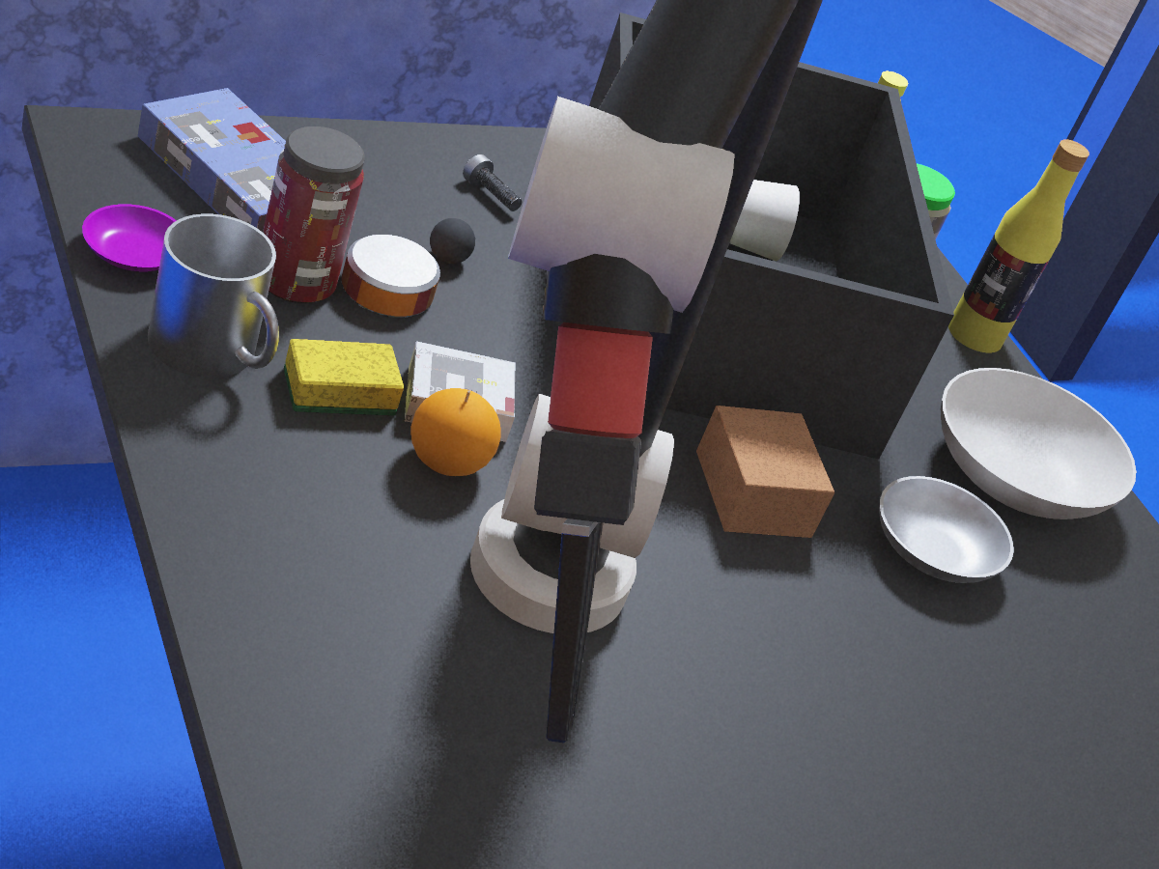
Measured point to point, the jar at 312,211 and the can at 390,275 are 0.4 feet apart.
Looking through the camera, the spot at 973,400 is about 5.7 feet away.
Relative to the camera, the jar at 312,211 sits at a depth of 5.0 feet.
The camera's distance to the can at 390,275 comes out to 5.2 feet.
